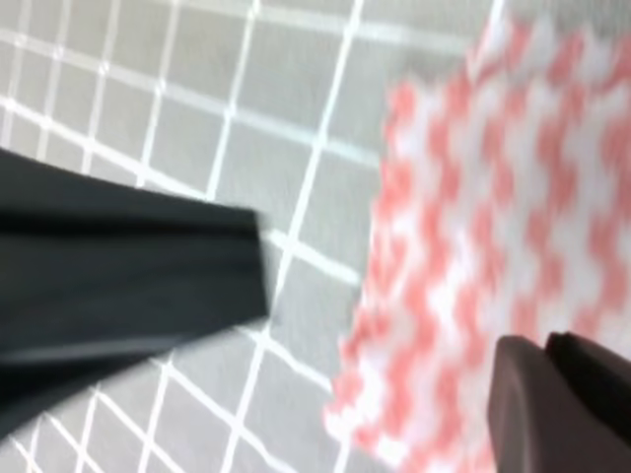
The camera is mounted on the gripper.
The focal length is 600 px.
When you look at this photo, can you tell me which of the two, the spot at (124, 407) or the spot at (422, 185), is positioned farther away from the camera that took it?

the spot at (124, 407)

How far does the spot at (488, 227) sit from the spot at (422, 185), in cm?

2.6 centimetres

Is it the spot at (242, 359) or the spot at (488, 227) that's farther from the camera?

the spot at (242, 359)

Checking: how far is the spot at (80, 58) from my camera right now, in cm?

33.1 centimetres

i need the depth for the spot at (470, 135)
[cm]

18.1 centimetres

